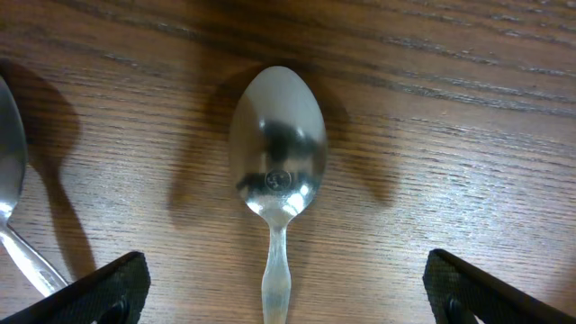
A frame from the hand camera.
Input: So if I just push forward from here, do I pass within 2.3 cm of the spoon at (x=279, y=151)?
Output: No.
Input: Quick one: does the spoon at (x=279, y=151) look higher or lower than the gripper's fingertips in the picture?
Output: Higher.
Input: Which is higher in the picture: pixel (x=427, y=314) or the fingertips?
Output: The fingertips.
